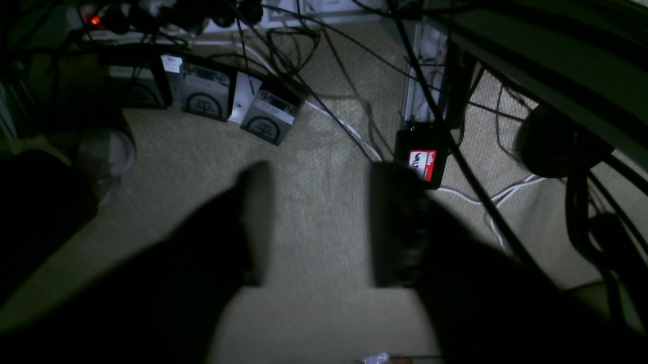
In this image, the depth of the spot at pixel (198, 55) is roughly 0.547 m.
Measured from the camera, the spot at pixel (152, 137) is 0.660 m away.
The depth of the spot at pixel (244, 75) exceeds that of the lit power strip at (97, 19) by 0.130 m.
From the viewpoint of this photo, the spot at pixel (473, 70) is 0.483 m away.
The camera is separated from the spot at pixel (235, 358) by 1.325 m.
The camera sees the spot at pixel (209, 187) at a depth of 0.744 m.
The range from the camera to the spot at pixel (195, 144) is 0.669 m.
